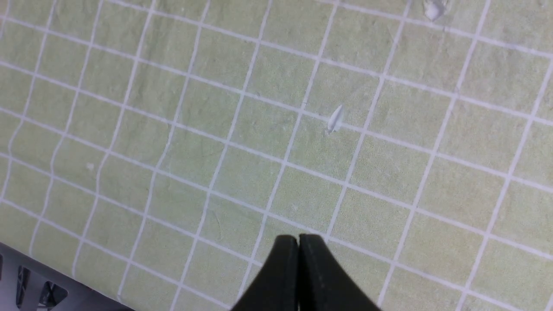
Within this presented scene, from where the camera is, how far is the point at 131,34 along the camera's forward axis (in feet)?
1.081

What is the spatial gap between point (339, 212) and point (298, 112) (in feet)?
0.265

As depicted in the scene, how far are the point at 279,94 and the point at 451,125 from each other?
125 mm

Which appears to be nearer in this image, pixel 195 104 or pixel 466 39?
pixel 466 39

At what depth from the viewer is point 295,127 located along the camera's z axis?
11.65 inches

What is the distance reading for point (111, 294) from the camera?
0.338 metres

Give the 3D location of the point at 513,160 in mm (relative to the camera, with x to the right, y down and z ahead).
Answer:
(151, -2, 261)

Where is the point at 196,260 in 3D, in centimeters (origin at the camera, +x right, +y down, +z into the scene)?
(-7.2, 7.9, 31.7)

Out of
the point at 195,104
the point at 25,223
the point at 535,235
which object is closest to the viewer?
the point at 535,235

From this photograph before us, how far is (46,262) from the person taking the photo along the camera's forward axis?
355 millimetres

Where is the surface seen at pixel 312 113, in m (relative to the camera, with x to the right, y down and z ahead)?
(0.021, -0.037, 0.293)

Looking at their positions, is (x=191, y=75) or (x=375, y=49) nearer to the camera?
(x=375, y=49)

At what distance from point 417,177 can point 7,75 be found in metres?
0.374

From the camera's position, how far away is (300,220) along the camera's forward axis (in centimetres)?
29.5

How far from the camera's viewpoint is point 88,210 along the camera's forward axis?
0.343 m

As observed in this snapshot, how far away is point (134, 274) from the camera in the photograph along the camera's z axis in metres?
0.332

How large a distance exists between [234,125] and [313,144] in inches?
2.54

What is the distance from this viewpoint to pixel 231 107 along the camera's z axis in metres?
0.308

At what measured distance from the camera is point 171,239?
32.3 cm

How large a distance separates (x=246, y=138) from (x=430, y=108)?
0.446 feet

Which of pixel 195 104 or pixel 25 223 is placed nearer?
pixel 195 104

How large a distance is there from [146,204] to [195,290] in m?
0.082

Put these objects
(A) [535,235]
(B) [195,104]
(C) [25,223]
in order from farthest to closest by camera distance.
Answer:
1. (C) [25,223]
2. (B) [195,104]
3. (A) [535,235]
